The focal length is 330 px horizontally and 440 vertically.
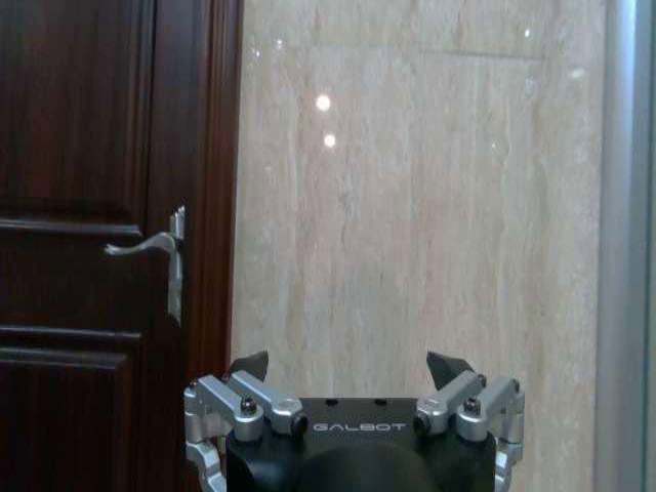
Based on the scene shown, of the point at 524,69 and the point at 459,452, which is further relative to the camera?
the point at 524,69

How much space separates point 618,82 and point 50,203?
2.916 feet

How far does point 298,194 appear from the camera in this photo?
46.3cm

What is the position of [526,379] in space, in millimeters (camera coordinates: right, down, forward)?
(267, 133, 453)

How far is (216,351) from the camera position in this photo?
1.434ft

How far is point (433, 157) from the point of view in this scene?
460 mm

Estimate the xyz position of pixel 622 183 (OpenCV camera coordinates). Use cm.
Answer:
(38.2, -6.6, 43.3)

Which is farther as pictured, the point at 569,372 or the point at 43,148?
the point at 43,148

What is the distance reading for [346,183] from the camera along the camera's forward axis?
462mm

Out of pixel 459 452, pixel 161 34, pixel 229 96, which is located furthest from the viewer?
pixel 161 34

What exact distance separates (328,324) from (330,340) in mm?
17

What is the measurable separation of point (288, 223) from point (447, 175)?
225mm

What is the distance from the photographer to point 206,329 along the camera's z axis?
440 millimetres

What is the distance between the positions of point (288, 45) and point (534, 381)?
489mm

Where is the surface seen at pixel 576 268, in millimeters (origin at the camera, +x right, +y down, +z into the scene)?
(337, 18, 454)

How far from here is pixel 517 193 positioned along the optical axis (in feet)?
1.498

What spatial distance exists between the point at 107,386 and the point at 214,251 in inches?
12.32

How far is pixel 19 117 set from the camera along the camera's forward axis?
0.578 meters

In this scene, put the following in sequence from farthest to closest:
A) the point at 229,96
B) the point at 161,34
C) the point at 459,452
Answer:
the point at 161,34 → the point at 229,96 → the point at 459,452

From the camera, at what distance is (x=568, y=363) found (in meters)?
0.453

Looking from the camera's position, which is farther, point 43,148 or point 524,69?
point 43,148

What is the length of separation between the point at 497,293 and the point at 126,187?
60.6cm

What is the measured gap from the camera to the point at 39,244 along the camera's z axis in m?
0.571
